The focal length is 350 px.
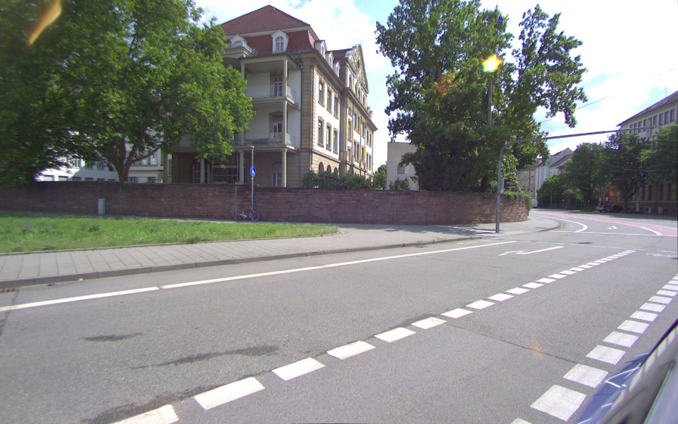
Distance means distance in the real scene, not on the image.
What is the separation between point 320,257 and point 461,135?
17.1 m

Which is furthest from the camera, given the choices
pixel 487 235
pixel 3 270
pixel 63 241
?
pixel 487 235

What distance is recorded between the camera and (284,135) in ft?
107

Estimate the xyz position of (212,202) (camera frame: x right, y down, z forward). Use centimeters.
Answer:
(-811, -32, 2324)

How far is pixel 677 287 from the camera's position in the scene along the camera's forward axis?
21.4 ft

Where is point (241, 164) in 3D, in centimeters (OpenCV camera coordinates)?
(-899, -402, 3373)

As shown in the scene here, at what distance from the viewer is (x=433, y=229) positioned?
68.1 feet

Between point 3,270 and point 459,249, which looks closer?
point 3,270

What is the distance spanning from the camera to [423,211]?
962 inches

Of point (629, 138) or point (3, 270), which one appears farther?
point (629, 138)

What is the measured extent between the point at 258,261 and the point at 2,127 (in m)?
21.7

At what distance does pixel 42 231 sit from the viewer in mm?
12953

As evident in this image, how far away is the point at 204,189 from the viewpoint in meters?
23.4

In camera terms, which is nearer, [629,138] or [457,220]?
[457,220]

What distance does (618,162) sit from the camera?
66133 millimetres

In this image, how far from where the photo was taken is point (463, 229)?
21.5 meters

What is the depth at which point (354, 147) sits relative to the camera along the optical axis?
50.7 m

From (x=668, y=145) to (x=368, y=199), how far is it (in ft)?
193

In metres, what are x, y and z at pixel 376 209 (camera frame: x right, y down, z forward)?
(2.81, 0.11, 23.42)

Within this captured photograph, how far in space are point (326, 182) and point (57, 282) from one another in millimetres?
16999

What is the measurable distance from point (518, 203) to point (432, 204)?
10911 millimetres

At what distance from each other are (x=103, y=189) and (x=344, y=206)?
58.4 feet

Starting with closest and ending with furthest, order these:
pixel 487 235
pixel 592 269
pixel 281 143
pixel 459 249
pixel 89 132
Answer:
pixel 592 269 < pixel 459 249 < pixel 487 235 < pixel 89 132 < pixel 281 143
